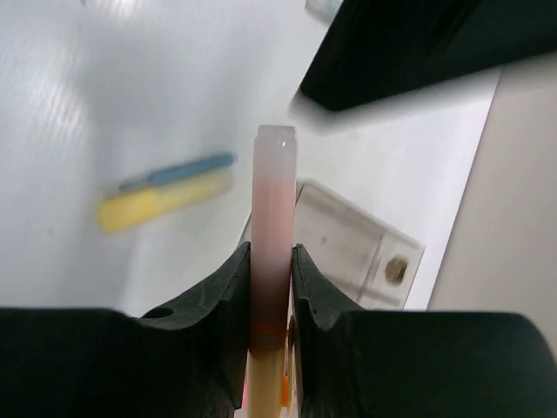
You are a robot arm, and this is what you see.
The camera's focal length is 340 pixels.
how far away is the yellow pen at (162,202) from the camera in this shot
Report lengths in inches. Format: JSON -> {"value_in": 10.8}
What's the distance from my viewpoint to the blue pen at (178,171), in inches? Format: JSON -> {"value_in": 11.2}
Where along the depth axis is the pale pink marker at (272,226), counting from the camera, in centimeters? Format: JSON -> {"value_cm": 11.2}
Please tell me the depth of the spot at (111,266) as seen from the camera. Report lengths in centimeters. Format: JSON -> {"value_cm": 27.4}
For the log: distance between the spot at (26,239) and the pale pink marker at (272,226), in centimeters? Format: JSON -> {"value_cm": 21.8}
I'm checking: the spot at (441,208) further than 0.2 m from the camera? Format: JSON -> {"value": true}
